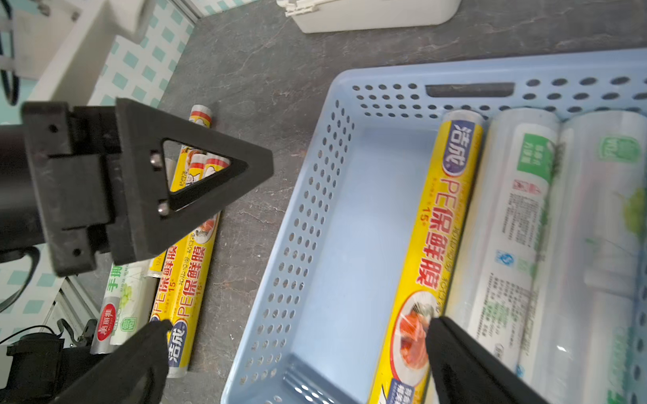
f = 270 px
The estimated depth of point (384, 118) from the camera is 13 in.
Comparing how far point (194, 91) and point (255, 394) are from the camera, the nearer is point (255, 394).
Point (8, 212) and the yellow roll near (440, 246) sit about 11 in from each other.
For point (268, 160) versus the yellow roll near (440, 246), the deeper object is the yellow roll near (440, 246).
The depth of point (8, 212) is 4 in.
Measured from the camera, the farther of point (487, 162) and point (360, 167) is point (360, 167).
